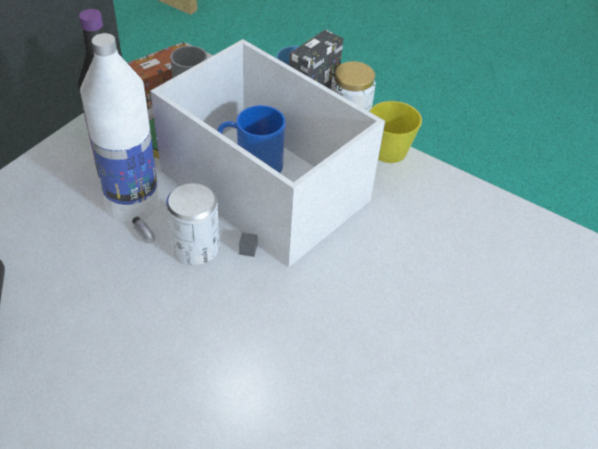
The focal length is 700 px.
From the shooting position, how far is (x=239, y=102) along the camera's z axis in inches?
49.36

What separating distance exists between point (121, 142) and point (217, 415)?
0.405 metres

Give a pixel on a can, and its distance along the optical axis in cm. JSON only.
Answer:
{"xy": [193, 224], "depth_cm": 99.6}

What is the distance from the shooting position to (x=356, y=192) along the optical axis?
111.6 centimetres

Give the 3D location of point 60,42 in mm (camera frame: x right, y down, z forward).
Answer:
(-505, -385, 1465)

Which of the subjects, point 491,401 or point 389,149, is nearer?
point 491,401

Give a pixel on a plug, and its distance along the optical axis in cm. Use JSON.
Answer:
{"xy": [143, 230], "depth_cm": 108.7}

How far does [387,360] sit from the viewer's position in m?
0.977

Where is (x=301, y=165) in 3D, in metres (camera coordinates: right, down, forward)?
(0.004, -0.103, 1.223)

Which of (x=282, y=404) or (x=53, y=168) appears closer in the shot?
(x=282, y=404)

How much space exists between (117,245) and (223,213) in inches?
6.85

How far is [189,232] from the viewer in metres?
1.009

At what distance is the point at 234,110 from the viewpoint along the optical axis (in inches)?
49.44

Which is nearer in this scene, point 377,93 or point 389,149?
point 389,149

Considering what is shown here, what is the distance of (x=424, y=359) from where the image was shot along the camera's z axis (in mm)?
981

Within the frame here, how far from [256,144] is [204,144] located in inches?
4.35

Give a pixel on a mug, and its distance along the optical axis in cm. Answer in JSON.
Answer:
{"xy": [261, 125], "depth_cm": 119.9}

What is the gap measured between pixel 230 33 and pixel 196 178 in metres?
1.840

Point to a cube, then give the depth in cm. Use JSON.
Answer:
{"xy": [247, 244], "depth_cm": 107.1}

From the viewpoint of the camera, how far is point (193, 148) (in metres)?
1.078

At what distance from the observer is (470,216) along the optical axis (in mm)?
1168
